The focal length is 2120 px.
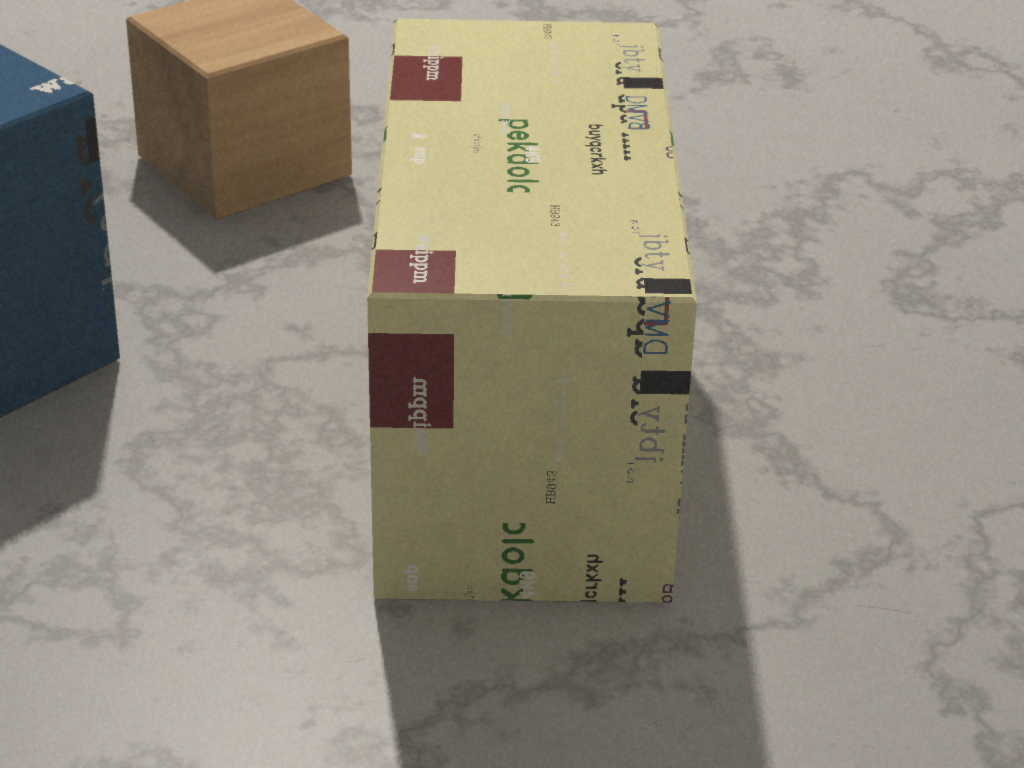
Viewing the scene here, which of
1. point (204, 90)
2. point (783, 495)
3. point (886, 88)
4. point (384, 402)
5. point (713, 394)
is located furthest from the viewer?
point (886, 88)

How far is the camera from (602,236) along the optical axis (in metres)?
0.40

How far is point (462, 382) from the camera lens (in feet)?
1.30

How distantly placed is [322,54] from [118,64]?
104 millimetres

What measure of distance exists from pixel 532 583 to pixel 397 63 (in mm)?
120

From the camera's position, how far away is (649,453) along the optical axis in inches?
16.00

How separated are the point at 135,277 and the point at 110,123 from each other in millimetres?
83

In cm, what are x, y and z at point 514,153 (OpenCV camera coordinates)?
(0.1, -4.7, 43.1)

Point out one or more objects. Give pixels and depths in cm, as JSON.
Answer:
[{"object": "block", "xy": [240, 100], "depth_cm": 53.6}]

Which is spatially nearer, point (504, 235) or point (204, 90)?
point (504, 235)

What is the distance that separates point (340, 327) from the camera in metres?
0.51

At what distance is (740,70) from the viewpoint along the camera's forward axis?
24.75 inches

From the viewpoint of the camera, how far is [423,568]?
42.2cm

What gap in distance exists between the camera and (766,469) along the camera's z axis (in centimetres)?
46.7

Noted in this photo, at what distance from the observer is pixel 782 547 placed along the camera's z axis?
0.44 metres

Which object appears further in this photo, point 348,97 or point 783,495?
point 348,97

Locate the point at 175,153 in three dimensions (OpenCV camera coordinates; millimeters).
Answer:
(-88, -61, 556)

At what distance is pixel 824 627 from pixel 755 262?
0.14 metres
